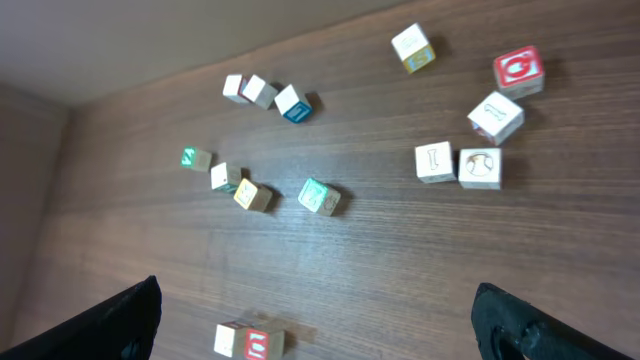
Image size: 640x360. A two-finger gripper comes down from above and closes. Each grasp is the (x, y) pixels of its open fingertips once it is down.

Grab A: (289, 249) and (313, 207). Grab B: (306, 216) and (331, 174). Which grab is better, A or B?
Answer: B

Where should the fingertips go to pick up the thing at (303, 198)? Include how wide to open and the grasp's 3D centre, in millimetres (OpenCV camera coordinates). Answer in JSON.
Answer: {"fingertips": [[310, 217], [336, 178]], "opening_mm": 53, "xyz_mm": [8, 21, 368]}

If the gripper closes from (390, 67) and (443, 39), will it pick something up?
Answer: Yes

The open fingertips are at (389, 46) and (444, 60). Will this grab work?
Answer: Yes

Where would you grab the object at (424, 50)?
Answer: [[393, 66], [438, 39]]

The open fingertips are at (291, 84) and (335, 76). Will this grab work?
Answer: No

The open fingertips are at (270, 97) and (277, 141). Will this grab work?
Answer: No

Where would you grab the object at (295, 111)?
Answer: [[283, 119], [314, 94]]

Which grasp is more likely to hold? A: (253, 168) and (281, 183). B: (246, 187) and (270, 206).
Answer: B

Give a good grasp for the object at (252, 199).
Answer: [[247, 216], [267, 176]]

